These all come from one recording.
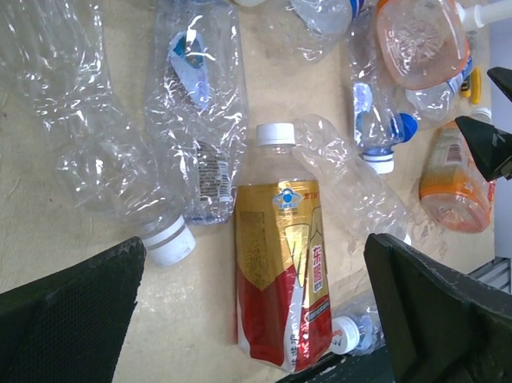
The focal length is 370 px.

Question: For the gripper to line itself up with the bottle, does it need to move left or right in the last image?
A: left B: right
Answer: A

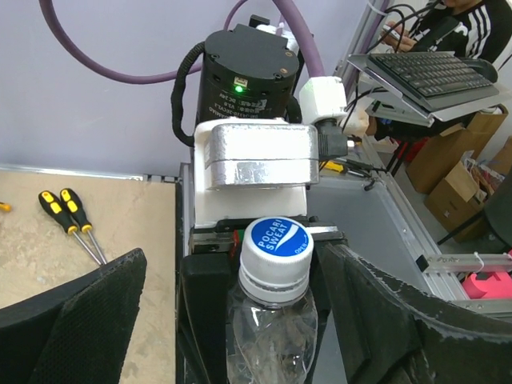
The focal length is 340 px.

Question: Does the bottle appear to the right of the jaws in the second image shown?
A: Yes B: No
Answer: A

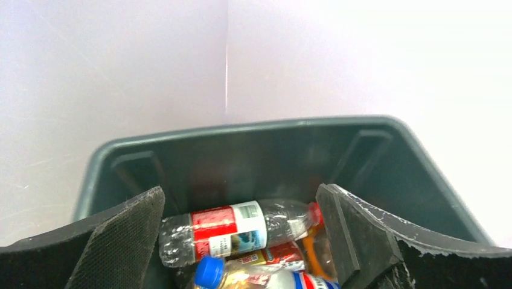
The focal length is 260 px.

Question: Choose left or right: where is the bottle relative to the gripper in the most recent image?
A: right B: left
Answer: B

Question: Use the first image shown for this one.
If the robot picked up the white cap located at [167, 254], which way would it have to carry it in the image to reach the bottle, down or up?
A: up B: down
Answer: A

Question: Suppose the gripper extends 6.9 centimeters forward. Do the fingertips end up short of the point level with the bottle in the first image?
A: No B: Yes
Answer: B

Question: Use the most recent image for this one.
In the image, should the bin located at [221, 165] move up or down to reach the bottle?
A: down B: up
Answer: A

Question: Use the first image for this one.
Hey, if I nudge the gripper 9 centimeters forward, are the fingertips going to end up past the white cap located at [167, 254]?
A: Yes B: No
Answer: A

